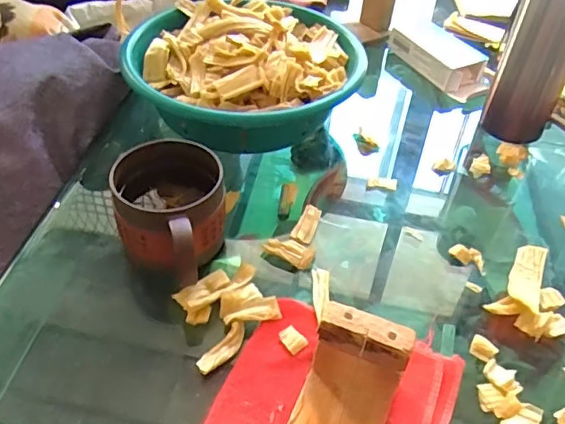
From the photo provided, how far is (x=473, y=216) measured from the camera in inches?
35.34

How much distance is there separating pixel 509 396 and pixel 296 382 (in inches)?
6.15

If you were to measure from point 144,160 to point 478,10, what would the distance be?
676mm

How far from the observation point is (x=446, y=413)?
393 mm

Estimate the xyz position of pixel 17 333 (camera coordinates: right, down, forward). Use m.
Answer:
(-0.214, 0.098, 0.436)

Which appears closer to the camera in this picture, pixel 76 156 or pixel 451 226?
pixel 76 156

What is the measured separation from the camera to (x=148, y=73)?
0.608 metres

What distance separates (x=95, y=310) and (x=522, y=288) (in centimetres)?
36.8

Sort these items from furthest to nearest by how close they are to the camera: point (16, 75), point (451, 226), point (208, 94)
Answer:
point (451, 226) > point (16, 75) > point (208, 94)

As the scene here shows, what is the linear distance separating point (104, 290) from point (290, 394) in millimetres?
189

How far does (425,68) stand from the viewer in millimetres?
740

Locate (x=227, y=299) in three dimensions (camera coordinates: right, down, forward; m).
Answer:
(-0.045, 0.072, 0.444)

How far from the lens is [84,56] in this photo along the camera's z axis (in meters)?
0.626

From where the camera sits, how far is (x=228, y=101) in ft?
1.780

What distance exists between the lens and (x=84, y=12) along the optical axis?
107.7 cm

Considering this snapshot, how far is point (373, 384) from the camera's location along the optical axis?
364 millimetres

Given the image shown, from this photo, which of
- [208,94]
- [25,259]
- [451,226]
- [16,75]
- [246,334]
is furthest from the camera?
[451,226]

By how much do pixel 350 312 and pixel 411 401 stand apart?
0.095m

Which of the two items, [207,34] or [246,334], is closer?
[246,334]

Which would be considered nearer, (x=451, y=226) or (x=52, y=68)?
(x=52, y=68)

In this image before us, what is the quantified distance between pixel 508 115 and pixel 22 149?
0.549m

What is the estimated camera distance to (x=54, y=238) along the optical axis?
497 millimetres

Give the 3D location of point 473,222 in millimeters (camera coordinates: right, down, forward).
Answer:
(312, 17, 892)
